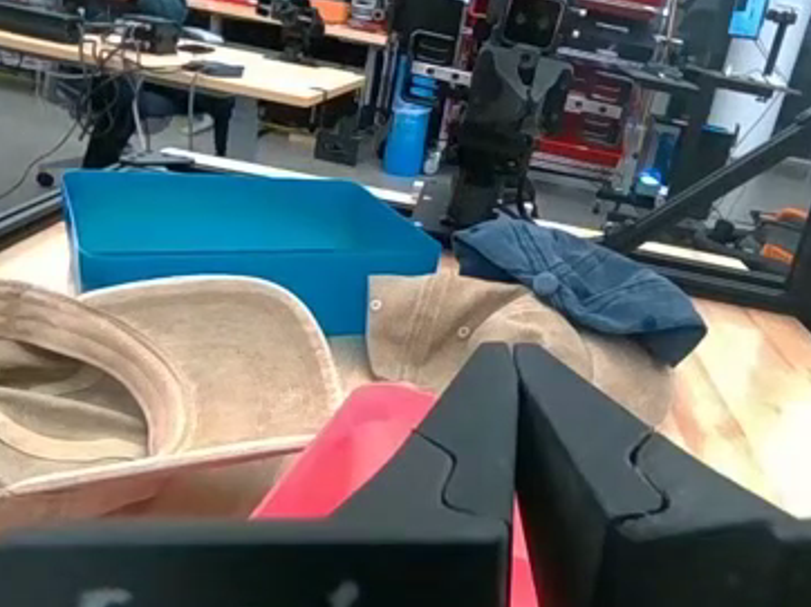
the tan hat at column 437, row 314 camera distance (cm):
50.0
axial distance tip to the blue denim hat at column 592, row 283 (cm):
41.1
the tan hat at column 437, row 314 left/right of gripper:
left
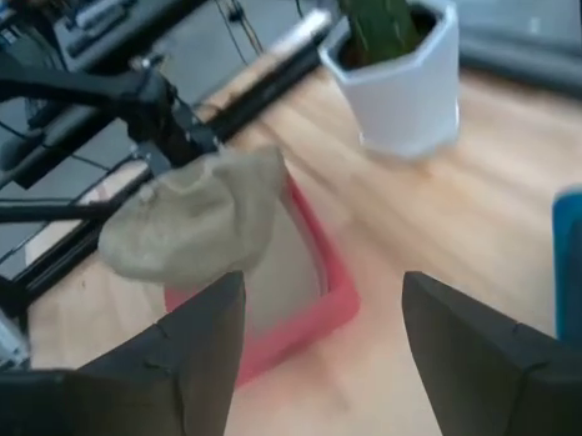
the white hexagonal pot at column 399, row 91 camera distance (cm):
41.1
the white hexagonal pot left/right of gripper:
right
